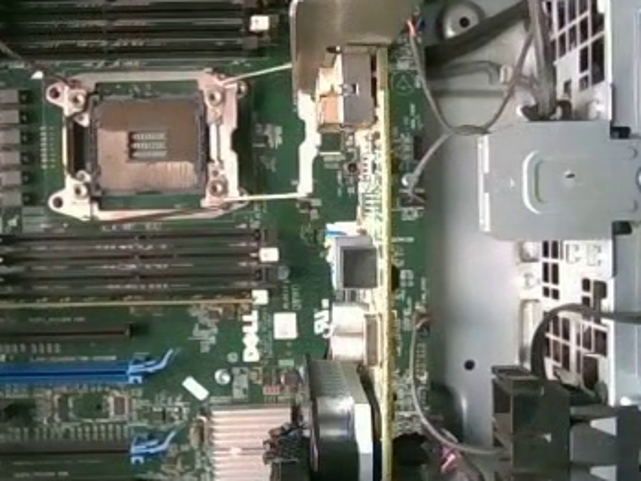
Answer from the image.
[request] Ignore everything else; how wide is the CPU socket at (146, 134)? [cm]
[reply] 8.5
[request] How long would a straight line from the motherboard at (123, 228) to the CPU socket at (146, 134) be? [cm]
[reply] 4.9
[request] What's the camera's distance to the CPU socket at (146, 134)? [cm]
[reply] 37.0
